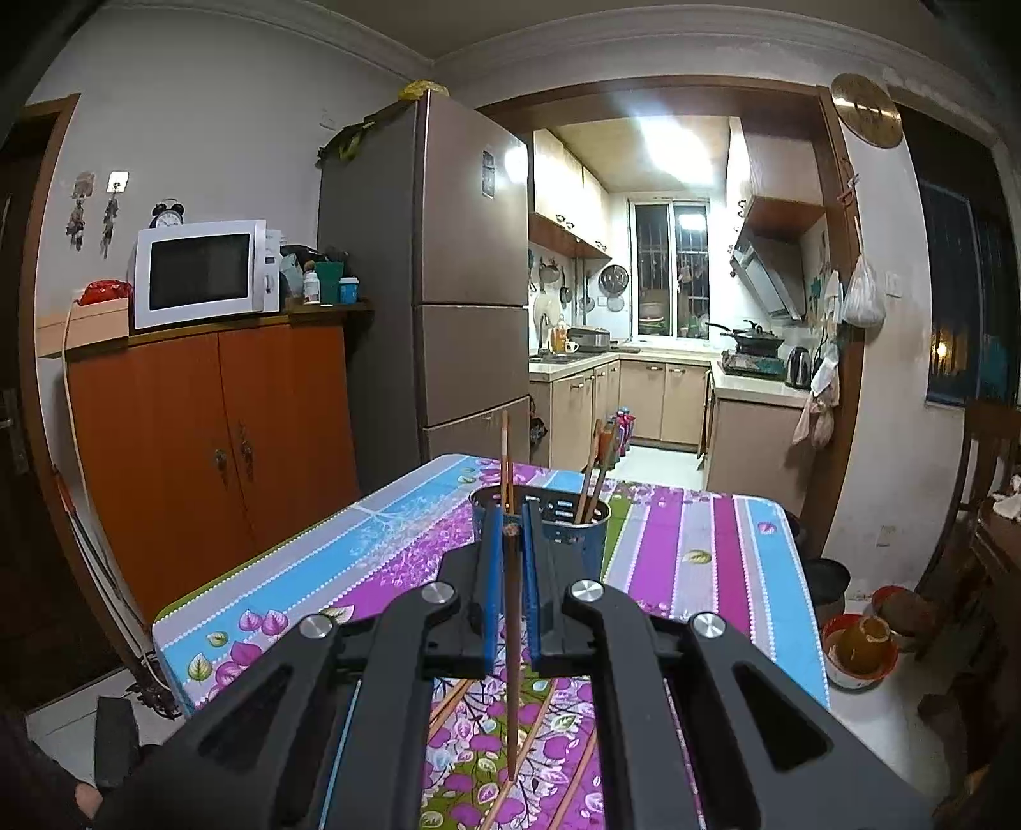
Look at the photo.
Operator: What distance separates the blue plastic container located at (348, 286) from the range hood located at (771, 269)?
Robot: 210.8 cm
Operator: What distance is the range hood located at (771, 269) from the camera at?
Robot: 172.2 cm
